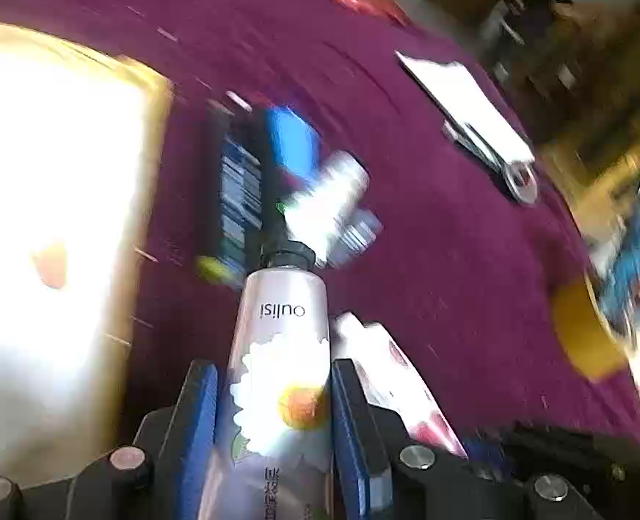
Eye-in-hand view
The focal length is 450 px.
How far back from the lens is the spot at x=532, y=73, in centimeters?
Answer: 300.0 cm
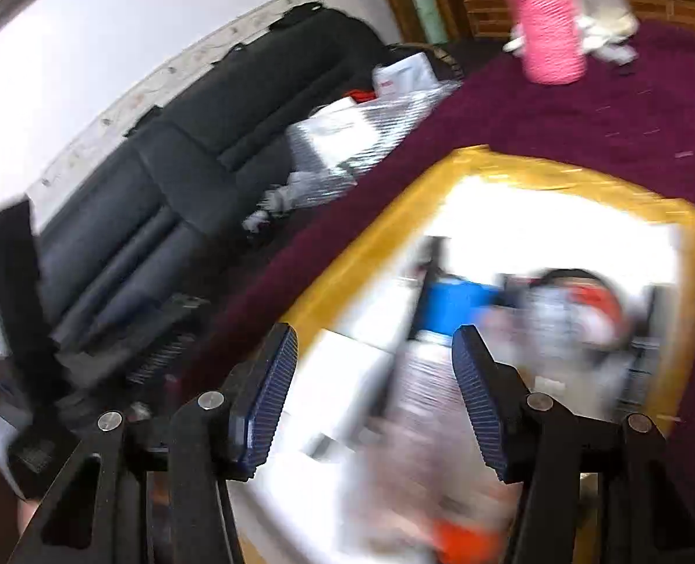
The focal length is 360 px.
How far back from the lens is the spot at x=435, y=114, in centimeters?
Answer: 37.7 cm
